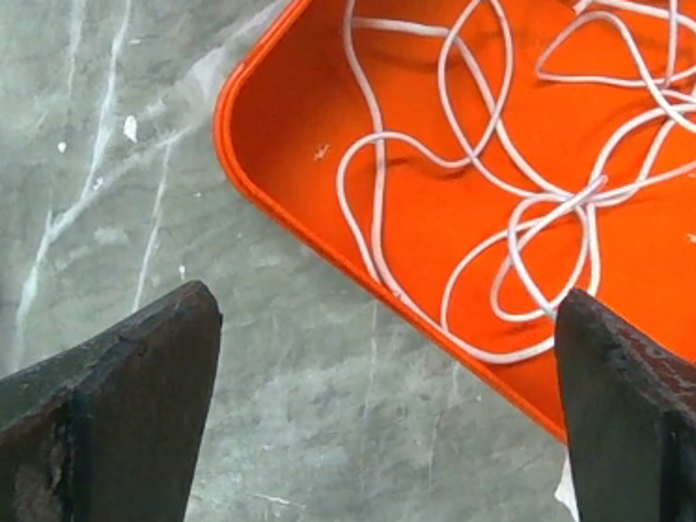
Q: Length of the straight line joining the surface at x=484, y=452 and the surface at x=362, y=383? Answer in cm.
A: 4.9
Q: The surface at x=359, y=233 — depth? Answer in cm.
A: 25.2
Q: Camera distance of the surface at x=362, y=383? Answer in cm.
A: 26.4
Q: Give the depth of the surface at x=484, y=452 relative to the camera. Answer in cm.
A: 27.4
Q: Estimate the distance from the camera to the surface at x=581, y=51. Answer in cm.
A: 25.9
